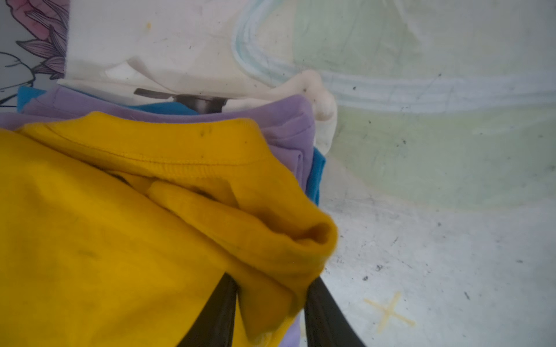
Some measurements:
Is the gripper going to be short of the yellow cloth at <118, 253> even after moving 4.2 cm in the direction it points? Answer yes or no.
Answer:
No.
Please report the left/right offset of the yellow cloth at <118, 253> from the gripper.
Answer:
For the yellow cloth at <118, 253>: 8.5 cm left.
